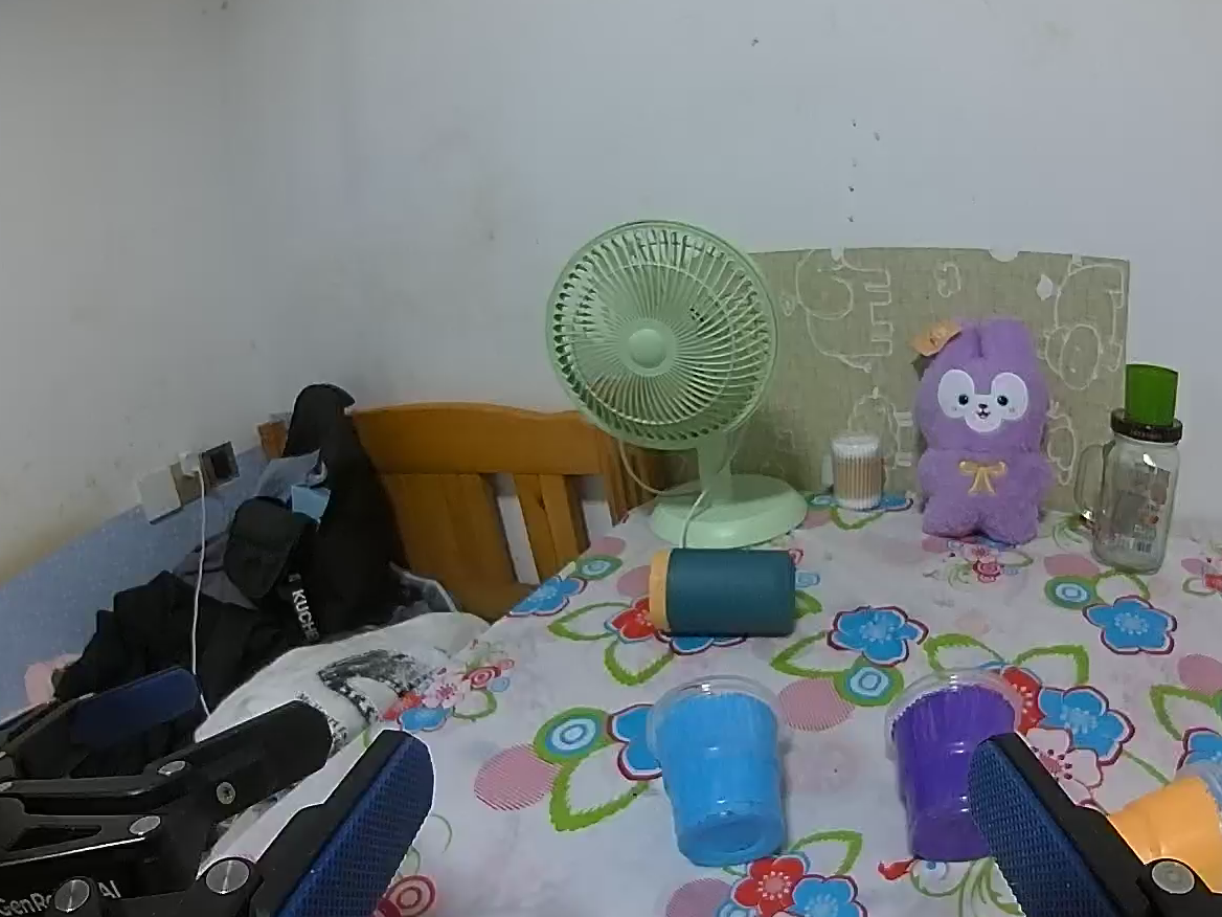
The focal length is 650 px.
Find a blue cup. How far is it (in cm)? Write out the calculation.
Location: (713, 727)
Edge pixels: (663, 782), (779, 760)
Size in the image = sqrt((779 - 663)^2 + (782 - 760)^2) = 118 px
Physical size ≈ 6.0 cm
Distance = focal length * physical size / size in the image = 650 * 6.0 / 118 = 33.1 cm
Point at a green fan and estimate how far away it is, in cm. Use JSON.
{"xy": [660, 316], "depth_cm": 53.3}
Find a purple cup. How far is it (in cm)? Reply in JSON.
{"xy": [940, 722], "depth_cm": 29.9}
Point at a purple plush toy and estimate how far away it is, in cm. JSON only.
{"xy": [979, 405], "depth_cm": 57.1}
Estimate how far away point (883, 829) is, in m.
0.31
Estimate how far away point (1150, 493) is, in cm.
46.7
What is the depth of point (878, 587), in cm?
54.6
